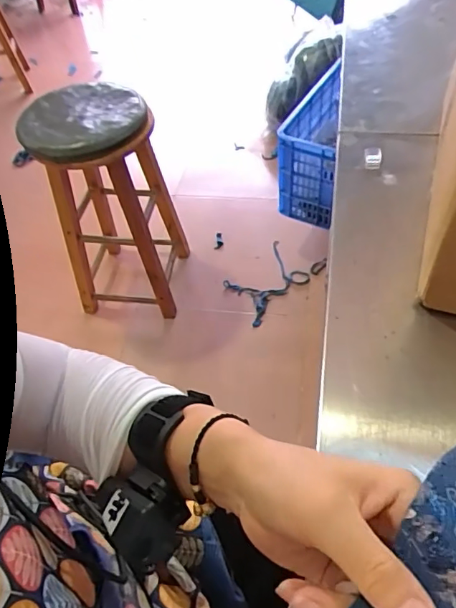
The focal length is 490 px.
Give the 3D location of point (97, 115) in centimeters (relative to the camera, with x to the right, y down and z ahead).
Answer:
(-29.3, -42.3, 109.5)

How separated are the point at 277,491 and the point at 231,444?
0.045 metres

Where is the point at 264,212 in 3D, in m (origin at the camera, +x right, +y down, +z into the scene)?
(0.127, -0.314, 1.673)

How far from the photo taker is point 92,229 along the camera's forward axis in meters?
1.506

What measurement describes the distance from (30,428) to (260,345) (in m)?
1.090

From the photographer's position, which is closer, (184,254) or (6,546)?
(6,546)

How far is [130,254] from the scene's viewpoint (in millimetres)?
1686

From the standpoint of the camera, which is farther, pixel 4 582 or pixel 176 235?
pixel 176 235

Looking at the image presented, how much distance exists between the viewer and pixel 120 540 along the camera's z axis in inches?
10.85

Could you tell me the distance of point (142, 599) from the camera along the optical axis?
0.453 meters

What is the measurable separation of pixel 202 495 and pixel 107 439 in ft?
0.279

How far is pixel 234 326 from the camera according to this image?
1478mm

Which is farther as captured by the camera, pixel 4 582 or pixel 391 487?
pixel 4 582

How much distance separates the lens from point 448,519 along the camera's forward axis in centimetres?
20.1

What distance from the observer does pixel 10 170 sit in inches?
87.62

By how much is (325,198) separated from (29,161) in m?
1.471

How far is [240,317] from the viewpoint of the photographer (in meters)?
1.489

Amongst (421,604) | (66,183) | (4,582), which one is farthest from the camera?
(66,183)

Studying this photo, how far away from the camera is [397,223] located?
49.2 centimetres

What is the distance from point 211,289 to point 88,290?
1.245 feet

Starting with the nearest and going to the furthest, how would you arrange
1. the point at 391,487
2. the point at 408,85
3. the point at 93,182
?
the point at 391,487 < the point at 408,85 < the point at 93,182

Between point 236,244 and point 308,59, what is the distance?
0.781 metres

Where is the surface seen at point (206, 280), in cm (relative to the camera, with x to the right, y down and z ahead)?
(-7.1, -7.6, 158.7)
